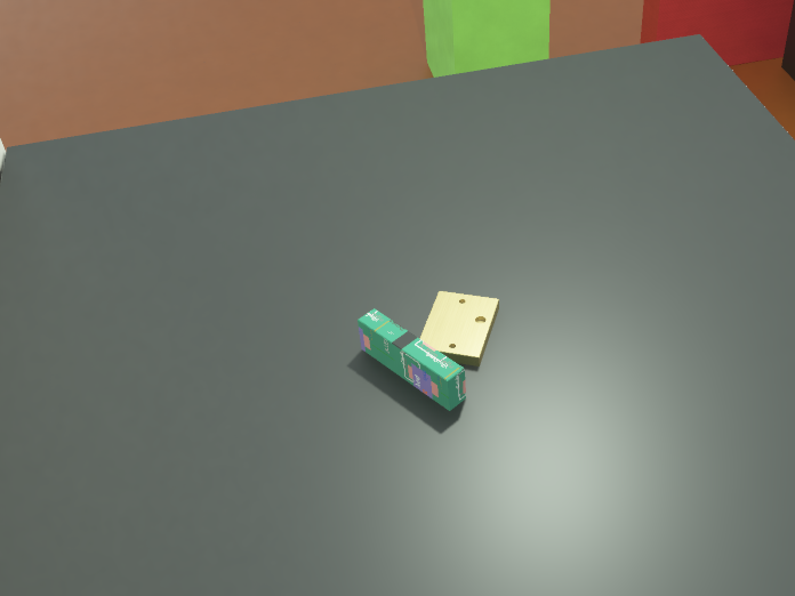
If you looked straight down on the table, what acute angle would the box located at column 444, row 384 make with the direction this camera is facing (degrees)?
39 degrees
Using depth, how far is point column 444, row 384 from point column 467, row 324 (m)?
0.108 m
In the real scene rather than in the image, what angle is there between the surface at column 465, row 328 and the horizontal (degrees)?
0 degrees
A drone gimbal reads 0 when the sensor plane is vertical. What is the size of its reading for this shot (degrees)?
41 degrees
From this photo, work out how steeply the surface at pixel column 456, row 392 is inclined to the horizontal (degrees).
90 degrees
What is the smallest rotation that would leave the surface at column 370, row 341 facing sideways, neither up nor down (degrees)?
0 degrees
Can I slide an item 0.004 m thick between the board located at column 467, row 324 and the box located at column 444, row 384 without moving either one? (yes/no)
Yes
